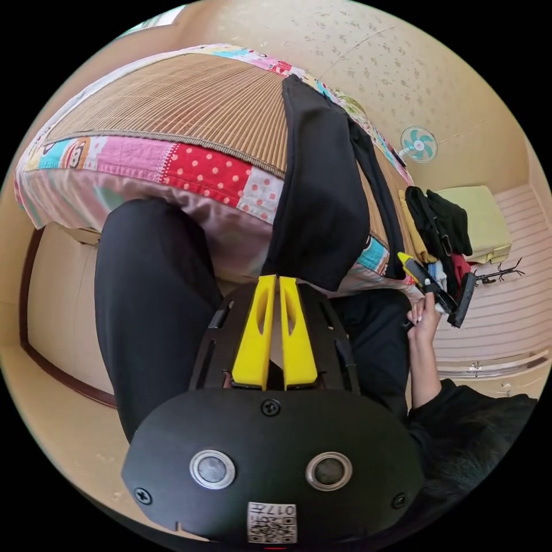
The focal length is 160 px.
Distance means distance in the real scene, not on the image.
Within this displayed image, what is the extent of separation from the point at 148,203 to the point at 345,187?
1.246 ft

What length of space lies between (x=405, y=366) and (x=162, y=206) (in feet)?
2.313

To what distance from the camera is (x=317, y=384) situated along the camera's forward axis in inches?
2.38

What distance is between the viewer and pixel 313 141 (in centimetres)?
27.9

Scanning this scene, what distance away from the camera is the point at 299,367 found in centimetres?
6.6

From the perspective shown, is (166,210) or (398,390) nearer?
(166,210)

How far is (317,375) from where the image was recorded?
63 mm

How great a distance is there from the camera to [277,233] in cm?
26.3

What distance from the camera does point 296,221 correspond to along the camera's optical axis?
26.7cm

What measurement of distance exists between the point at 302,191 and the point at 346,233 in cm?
12.1

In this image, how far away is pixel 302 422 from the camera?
4.2cm

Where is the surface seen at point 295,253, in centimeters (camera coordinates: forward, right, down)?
(29.8, 2.9, -5.2)

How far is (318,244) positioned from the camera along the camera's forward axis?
11.85 inches

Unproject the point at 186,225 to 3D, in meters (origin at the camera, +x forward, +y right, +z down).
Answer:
(0.259, -0.172, -0.105)

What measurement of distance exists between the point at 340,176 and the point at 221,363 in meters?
0.379

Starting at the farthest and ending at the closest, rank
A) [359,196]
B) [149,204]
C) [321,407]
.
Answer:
[359,196] > [149,204] > [321,407]

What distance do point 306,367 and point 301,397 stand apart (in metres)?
0.017

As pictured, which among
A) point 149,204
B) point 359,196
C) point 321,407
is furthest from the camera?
point 359,196

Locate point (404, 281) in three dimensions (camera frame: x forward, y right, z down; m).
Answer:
(0.508, 0.474, -0.002)

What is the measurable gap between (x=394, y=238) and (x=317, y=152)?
0.336 m

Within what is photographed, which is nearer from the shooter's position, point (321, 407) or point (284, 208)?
point (321, 407)

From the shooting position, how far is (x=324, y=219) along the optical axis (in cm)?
28.3

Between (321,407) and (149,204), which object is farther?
(149,204)
